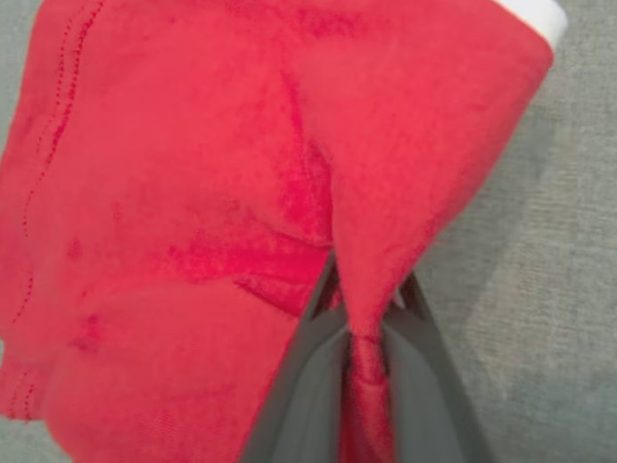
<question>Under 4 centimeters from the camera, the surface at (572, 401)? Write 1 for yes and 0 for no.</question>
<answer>0</answer>
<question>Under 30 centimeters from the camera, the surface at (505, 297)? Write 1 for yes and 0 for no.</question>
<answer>1</answer>
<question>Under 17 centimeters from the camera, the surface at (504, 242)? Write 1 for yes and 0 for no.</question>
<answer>1</answer>
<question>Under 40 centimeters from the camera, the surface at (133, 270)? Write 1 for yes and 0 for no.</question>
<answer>1</answer>
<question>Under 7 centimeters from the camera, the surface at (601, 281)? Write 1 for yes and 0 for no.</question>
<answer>0</answer>
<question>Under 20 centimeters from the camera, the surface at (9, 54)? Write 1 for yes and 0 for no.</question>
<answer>0</answer>
